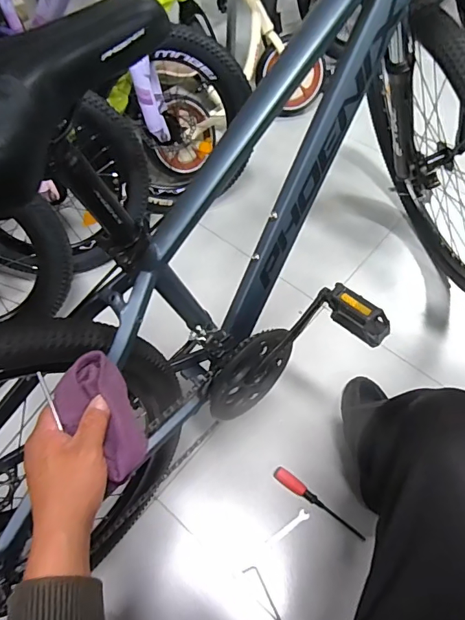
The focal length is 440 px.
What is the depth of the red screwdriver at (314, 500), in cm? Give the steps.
Edge pixels: (275, 469), (364, 540)
Real size across the line of sight ≈ 22.1 cm
Size in pixels = √((364 - 275)² + (540 - 469)²) = 114 px
Depth = focal length × real size / size in pixels = 440 × 22.1 / 114 = 85.3 cm
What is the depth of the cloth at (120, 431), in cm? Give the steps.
Edge pixels: (66, 370), (143, 463)
Real size across the line of sight ≈ 11.6 cm
Size in pixels = √((143 - 66)² + (463 - 370)²) = 121 px
Depth = focal length × real size / size in pixels = 440 × 11.6 / 121 = 42.2 cm
